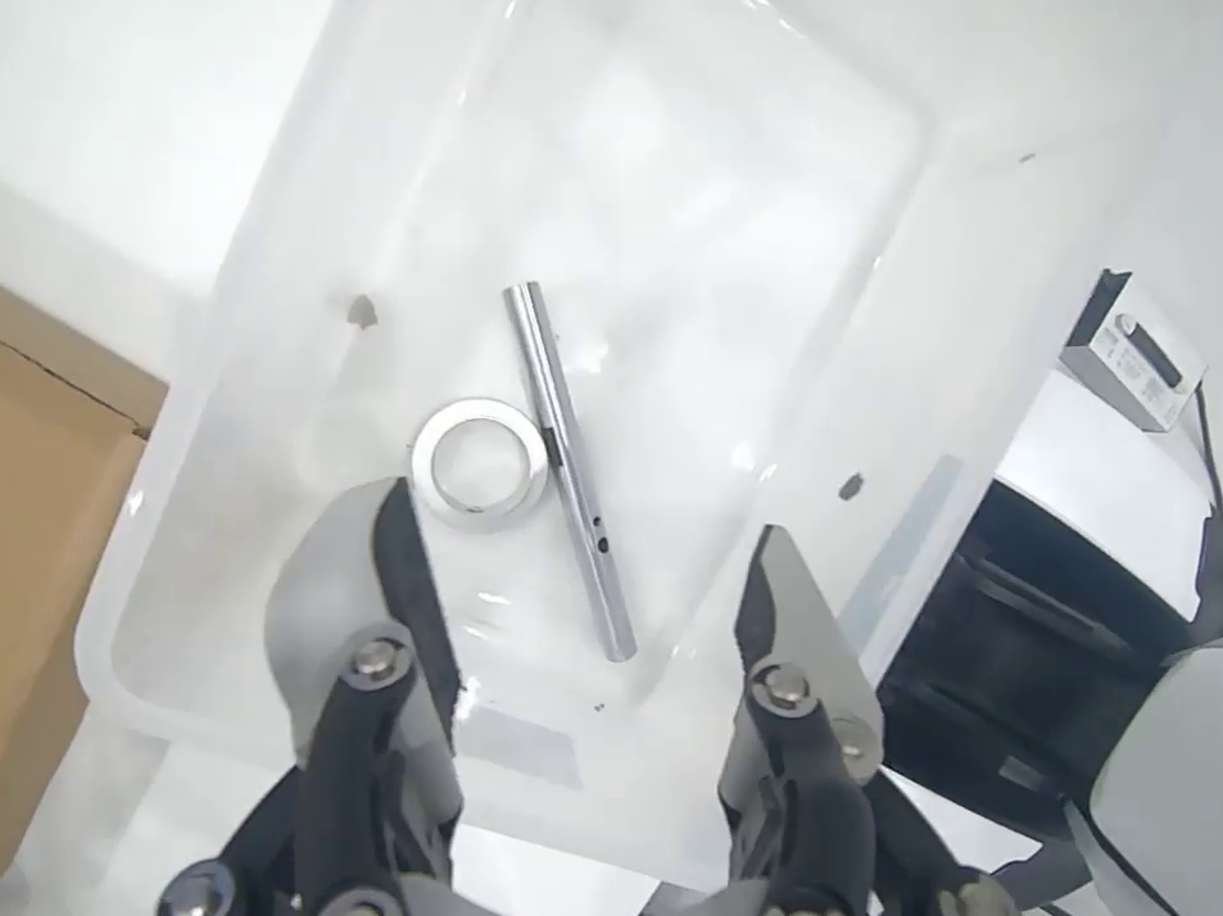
Q1. Wider than 2 centimetres? I mean the washer.
[A] No
[B] Yes
A1. B

